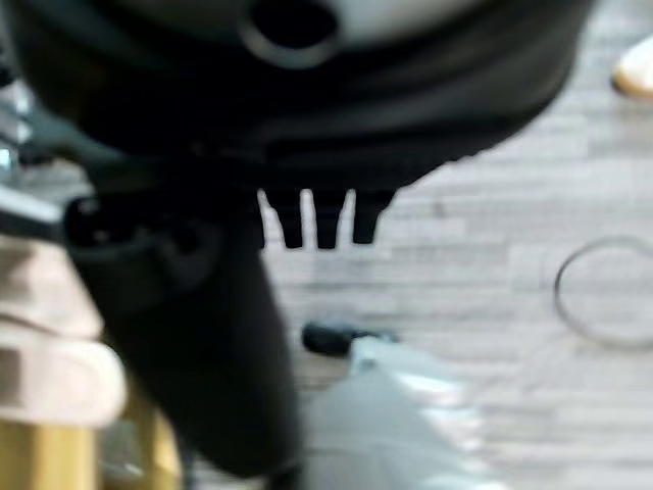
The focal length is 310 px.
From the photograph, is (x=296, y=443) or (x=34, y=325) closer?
(x=296, y=443)

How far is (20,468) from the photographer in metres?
0.356

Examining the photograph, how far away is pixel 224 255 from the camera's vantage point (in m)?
0.071

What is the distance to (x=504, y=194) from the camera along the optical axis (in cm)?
56.5

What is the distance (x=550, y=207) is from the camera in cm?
54.9

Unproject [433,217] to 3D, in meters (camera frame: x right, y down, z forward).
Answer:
(0.202, -0.067, 0.580)

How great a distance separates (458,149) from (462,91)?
12 millimetres

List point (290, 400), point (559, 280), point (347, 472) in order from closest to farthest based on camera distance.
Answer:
point (290, 400) < point (347, 472) < point (559, 280)

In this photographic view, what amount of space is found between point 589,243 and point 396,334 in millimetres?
368

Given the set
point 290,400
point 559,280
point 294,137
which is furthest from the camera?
point 559,280

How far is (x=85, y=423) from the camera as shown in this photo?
0.317 metres

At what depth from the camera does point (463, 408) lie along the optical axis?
0.985 feet

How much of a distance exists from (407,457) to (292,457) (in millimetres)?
66

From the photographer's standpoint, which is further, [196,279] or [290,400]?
[290,400]

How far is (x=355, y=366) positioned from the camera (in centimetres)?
33.4

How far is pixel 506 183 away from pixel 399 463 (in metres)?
0.565

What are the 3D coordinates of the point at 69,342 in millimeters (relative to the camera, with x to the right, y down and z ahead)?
(-278, 97, 331)

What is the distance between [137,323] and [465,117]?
0.263 ft

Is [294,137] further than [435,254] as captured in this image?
No

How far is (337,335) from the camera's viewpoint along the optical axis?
0.521 metres

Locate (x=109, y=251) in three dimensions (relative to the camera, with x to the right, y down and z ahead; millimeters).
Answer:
(-44, 0, 62)

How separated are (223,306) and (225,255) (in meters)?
0.013

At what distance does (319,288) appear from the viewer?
59.7 centimetres
